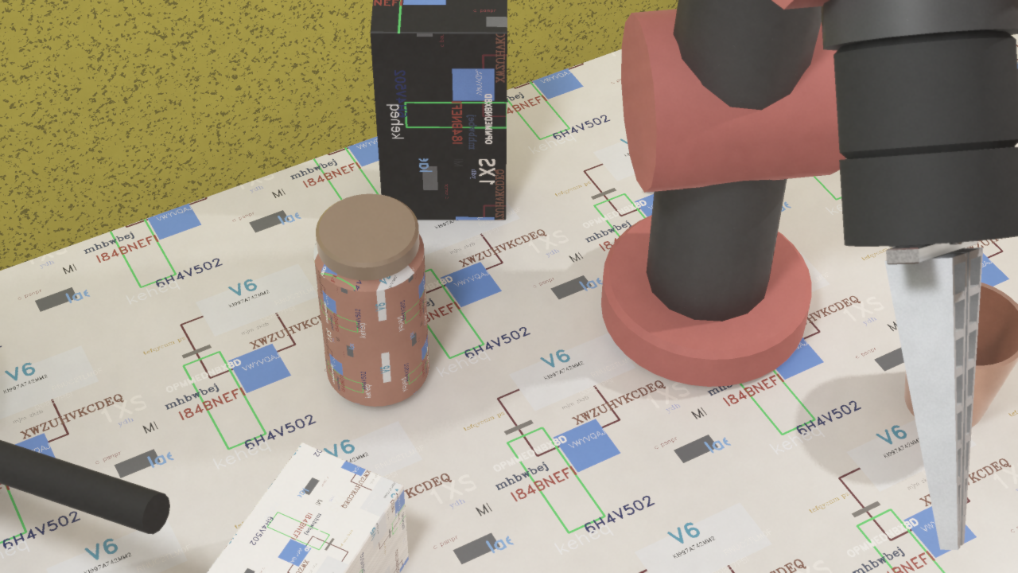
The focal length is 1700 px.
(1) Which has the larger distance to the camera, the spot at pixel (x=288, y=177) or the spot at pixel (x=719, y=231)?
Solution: spot at pixel (x=288, y=177)
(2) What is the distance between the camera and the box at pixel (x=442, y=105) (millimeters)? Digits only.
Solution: 1121
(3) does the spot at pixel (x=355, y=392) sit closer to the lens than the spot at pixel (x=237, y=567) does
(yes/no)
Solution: no
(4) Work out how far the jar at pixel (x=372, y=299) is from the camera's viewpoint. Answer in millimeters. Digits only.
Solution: 1006
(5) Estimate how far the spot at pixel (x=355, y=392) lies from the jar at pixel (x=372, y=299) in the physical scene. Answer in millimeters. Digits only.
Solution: 91
